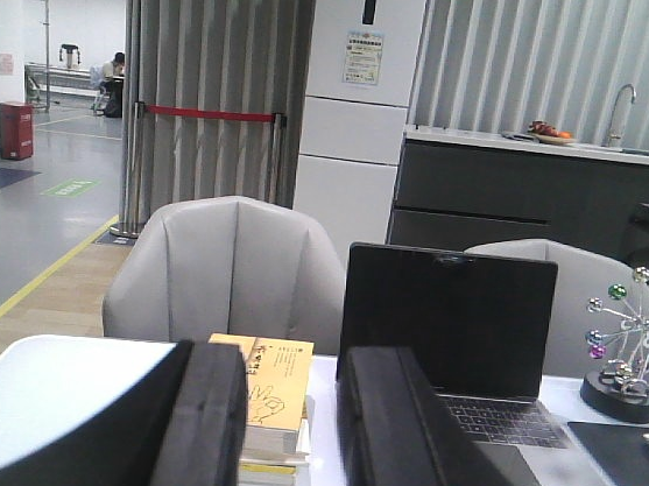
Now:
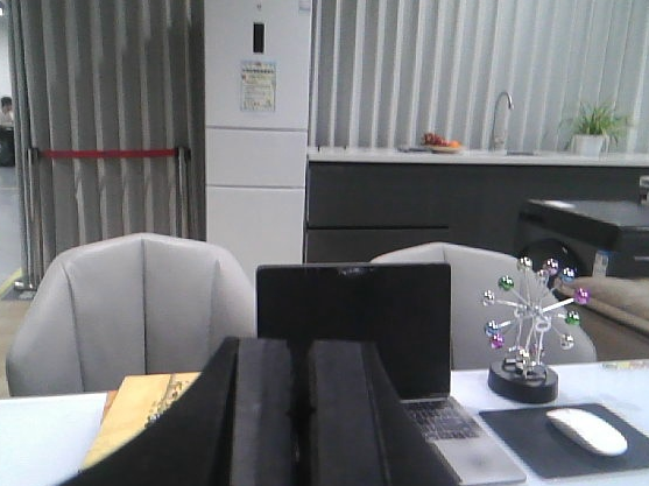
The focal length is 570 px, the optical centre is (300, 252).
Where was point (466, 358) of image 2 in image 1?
[561, 364]
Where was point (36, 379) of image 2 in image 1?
[129, 323]
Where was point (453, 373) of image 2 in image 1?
[545, 378]
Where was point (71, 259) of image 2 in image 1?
[170, 213]
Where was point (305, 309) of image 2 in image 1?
[396, 291]
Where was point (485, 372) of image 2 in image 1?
[579, 381]
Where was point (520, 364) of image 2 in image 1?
[619, 378]
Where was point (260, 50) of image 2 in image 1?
[369, 21]
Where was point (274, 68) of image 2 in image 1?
[382, 40]
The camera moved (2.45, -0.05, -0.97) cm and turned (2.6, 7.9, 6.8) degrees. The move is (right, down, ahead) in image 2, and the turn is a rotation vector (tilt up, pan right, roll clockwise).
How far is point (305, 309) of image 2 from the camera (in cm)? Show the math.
Match in image 1: (396, 291)
Lens distortion: small
Without the rotation = (396, 291) rotated by (-2.6, -7.9, -6.8) degrees = (322, 309)
Shift in x = 322 − 305 = 17 px
Pixels from centre = 322 − 300 = 22 px
Depth = (focal length × move right − pixels from centre × move ahead) / shift = (570 × 2.45 − 22 × (-0.97)) / 17 = (1396.5 − (-21.34)) / 17 = 1417.84 / 17 = 83.4 cm
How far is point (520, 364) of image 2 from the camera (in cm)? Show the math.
Match in image 1: (619, 378)
Lens distortion: small
Without the rotation = (619, 378) rotated by (-2.6, -7.9, -6.8) degrees = (538, 364)
Shift in x = 538 − 520 = 18 px
Pixels from centre = 538 − 300 = 238 px
Depth = (focal length × move right − pixels from centre × move ahead) / shift = (570 × 2.45 − 238 × (-0.97)) / 18 = (1396.5 − (-230.86)) / 18 = 1627.36 / 18 = 90.4 cm
